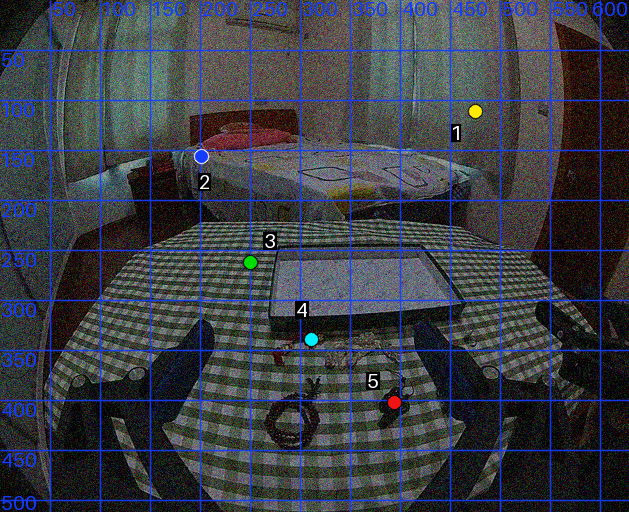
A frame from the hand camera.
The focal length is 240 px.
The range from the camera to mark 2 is 1.705 metres.
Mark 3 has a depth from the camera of 0.523 metres.
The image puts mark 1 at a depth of 1.242 metres.
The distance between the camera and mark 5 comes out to 0.247 metres.
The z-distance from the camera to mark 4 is 0.336 metres.
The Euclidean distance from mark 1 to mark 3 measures 1.823 metres.
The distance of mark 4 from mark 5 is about 0.148 metres.
